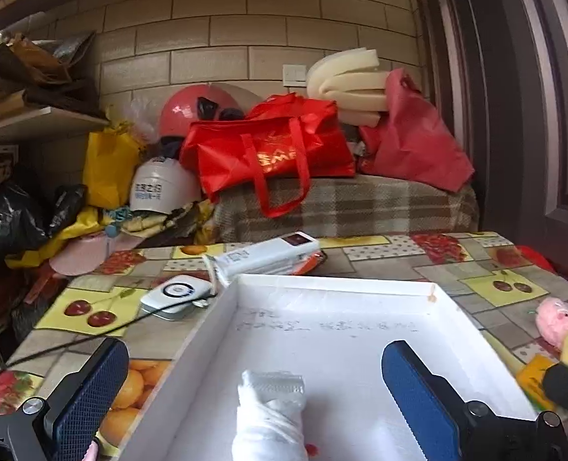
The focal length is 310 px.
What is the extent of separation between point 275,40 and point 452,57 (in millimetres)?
610

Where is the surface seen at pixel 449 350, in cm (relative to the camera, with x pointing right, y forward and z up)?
(17.1, 26.0, -11.5)

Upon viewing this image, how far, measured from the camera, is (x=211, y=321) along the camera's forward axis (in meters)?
0.265

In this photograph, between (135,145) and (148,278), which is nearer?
(148,278)

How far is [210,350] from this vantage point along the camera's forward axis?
0.821ft

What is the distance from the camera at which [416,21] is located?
957 millimetres

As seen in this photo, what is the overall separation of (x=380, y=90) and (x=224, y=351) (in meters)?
0.779

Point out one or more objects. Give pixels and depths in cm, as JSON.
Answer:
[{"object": "white box", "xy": [358, 285], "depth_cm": 34.5}, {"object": "rolled white cloth", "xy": [270, 432], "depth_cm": 14.3}]

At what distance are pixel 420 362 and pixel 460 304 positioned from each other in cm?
33.9

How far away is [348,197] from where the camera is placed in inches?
29.21

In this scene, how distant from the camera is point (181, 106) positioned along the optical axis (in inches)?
29.97

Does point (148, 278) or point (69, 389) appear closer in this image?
point (69, 389)

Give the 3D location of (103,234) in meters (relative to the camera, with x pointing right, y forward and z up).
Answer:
(-0.466, 0.698, -0.002)

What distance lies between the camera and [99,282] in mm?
391

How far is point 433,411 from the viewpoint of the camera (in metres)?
0.067

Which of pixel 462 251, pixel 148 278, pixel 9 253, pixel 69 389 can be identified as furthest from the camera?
pixel 9 253

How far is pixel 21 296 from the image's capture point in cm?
72.8

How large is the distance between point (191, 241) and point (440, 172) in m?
0.669
